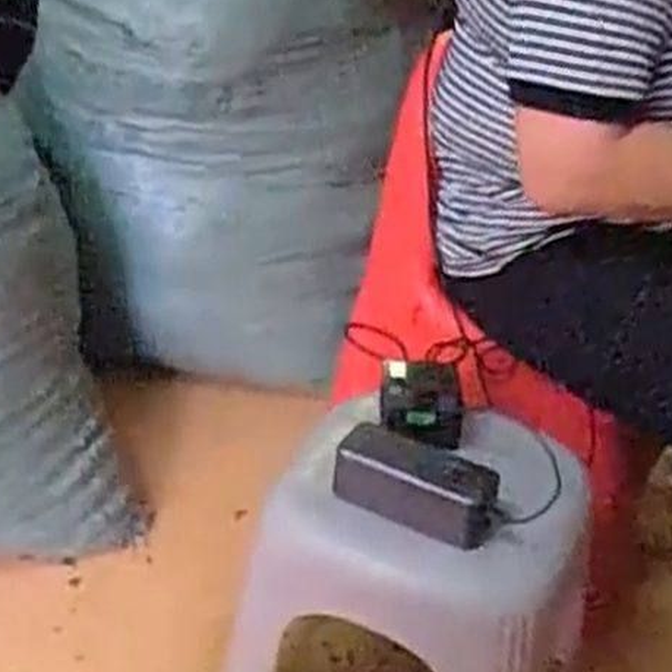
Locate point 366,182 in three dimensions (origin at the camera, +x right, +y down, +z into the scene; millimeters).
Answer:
(43, -217, 1524)

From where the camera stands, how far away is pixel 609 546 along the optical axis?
1.25m

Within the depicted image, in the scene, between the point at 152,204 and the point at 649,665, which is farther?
the point at 152,204

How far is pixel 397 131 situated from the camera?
4.621 feet

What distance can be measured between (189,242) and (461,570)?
811 mm

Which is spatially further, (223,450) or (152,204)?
(223,450)

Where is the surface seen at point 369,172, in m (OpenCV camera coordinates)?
(0.047, -0.231, 1.522)

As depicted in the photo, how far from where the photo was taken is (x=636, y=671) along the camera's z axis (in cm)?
119.1

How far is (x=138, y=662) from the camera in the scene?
1.14 meters

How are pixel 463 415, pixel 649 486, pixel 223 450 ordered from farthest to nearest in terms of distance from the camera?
1. pixel 223 450
2. pixel 649 486
3. pixel 463 415

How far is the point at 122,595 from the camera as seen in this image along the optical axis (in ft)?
4.05

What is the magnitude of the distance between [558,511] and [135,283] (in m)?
0.95

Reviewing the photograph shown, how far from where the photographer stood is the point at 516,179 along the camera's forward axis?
1122 mm

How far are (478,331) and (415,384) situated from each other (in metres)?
0.20

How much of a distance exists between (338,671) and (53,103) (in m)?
0.97

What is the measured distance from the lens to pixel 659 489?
1.22 m

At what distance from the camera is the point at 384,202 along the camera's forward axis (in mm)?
1507

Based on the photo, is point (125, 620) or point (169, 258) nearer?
point (125, 620)

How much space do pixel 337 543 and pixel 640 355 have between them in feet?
1.45

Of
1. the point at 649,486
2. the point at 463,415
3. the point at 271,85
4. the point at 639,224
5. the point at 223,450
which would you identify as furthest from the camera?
the point at 223,450

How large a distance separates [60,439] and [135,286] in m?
0.47

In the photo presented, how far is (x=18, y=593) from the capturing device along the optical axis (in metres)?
1.25

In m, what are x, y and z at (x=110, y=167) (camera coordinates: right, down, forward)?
(-0.336, -0.251, 1.587)
